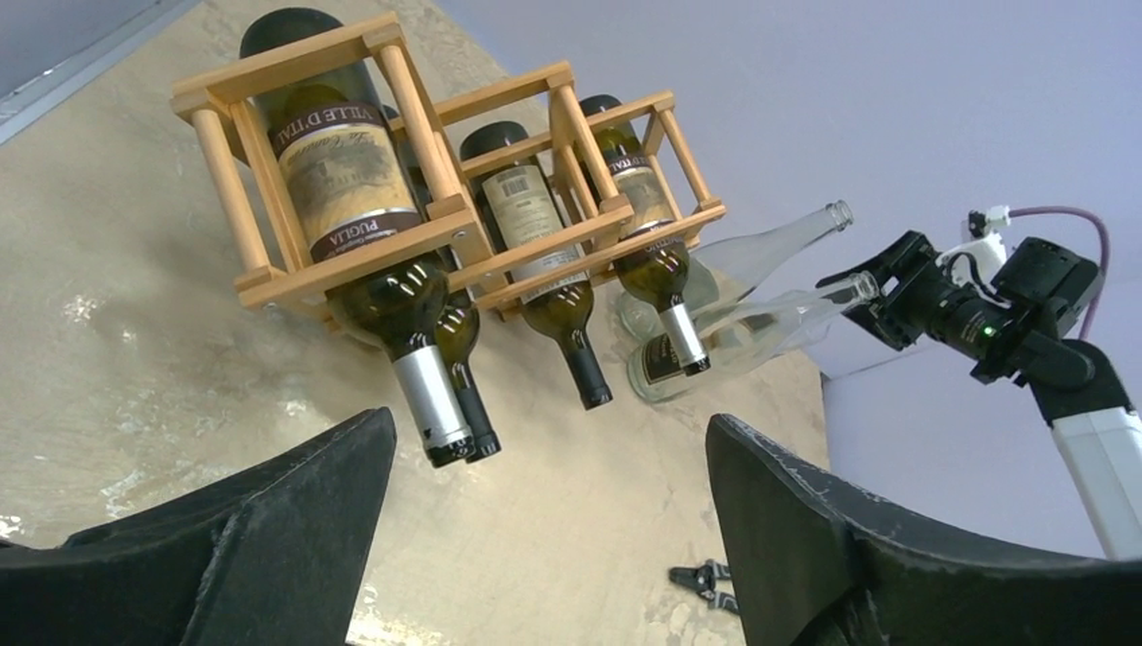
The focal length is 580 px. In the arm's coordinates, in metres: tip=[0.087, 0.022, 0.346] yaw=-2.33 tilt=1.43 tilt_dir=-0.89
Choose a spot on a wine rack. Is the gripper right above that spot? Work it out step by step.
Wine rack: pixel (212, 104)
Going straight down, the gripper lands at: (202, 568)
Error right in the picture ≈ -0.097 m
Error up in the picture ≈ 0.204 m
Picture right, in the arm's axes = (cos(yaw), sin(yaw)) = (cos(-2.33), sin(-2.33)) = (-0.688, -0.725)
Picture up, in the arm's axes = (-sin(yaw), cos(yaw)) = (0.725, -0.688)
Move = error right · picture right + error up · picture up = -0.097 · (-0.688, -0.725) + 0.204 · (0.725, -0.688) = (0.215, -0.070) m
Goal = tip + move = (0.087, 0.022) + (0.215, -0.070) = (0.302, -0.048) m
Length of the move = √(0.215² + (-0.070)²) = 0.226 m
Lined up (within 0.02 m)? 0.226 ≥ 0.02, so no
